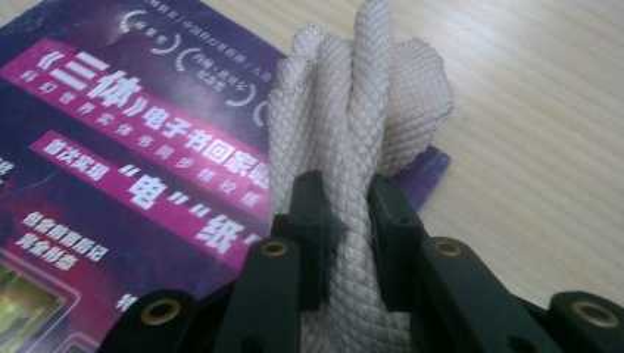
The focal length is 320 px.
- Is distance camera to the surface at [465, 237] smaller than 290 millimetres? Return a boolean.
- True
- Which object has the greater depth, the surface at [125, 193] or the surface at [16, 41]?
- The surface at [16, 41].
- how far away is the surface at [125, 193] from the surface at [509, 197]
A rough figure will do.
- 150 millimetres.
